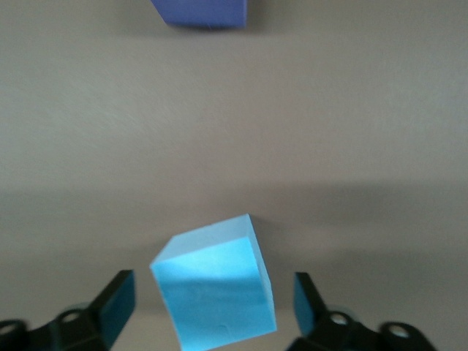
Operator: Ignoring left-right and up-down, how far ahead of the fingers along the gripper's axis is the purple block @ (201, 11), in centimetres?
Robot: 3.2 centimetres
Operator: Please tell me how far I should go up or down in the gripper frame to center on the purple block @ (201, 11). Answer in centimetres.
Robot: up by 16.1 centimetres
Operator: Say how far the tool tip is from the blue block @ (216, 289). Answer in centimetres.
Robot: 0.9 centimetres
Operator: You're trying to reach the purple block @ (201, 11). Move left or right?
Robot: left
